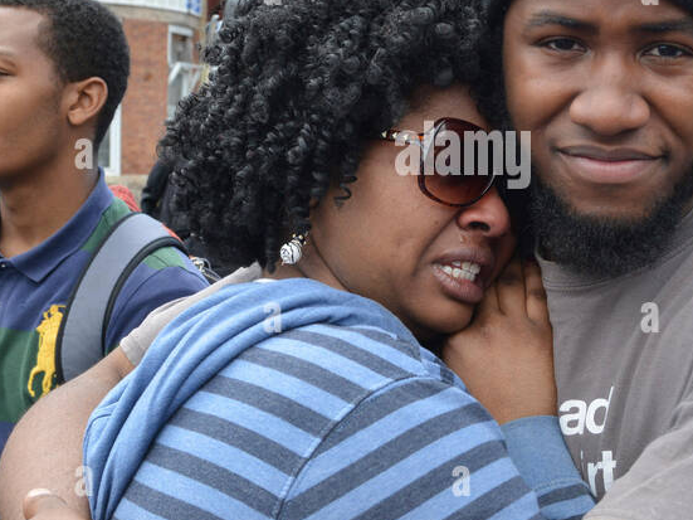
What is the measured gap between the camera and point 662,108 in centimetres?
151

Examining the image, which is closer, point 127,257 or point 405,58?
point 405,58

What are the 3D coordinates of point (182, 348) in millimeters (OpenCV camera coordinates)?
(-179, 97, 1356)

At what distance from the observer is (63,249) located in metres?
2.85

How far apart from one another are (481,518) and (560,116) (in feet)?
1.87

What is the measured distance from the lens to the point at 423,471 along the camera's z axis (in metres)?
1.22

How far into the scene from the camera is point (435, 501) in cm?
121

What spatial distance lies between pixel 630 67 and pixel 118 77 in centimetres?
218

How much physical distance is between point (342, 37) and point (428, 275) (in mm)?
350

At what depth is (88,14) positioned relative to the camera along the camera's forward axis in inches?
132

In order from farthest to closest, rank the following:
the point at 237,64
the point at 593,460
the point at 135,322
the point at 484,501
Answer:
the point at 135,322 > the point at 237,64 > the point at 593,460 > the point at 484,501

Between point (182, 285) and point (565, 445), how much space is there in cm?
138

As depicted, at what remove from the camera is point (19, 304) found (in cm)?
277

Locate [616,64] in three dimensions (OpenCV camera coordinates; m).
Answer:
(0.35, -0.25, 1.50)

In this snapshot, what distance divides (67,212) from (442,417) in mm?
1957

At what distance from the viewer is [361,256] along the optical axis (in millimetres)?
1598

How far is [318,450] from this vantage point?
1.23 metres

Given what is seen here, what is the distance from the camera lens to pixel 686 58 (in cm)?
152

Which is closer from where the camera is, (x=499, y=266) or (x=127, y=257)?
(x=499, y=266)

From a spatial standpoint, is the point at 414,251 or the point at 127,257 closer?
the point at 414,251

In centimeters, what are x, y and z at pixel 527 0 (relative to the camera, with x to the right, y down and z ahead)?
(24, -34, 155)

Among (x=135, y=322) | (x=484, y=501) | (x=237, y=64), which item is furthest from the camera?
(x=135, y=322)

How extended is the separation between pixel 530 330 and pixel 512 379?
0.11 metres
